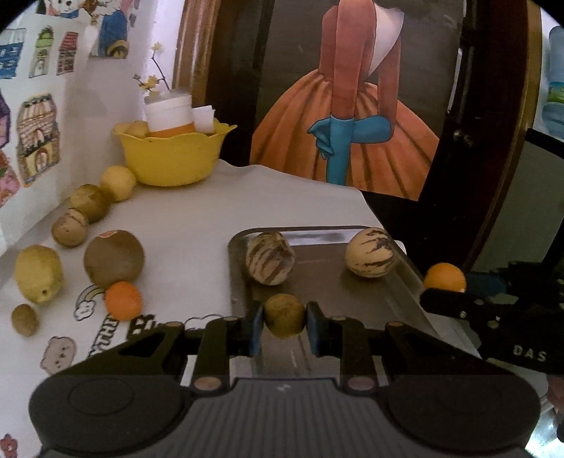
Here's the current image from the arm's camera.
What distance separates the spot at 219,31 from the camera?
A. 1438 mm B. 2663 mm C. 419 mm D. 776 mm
C. 419 mm
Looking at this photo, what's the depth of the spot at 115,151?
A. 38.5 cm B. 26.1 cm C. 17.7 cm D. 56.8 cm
A. 38.5 cm
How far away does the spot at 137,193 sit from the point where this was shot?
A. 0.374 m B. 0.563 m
A. 0.374 m
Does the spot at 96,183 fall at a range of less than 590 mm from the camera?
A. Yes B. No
A. Yes
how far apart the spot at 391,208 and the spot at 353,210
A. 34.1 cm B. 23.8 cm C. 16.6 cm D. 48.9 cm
D. 48.9 cm
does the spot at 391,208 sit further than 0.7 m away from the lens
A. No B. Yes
B. Yes
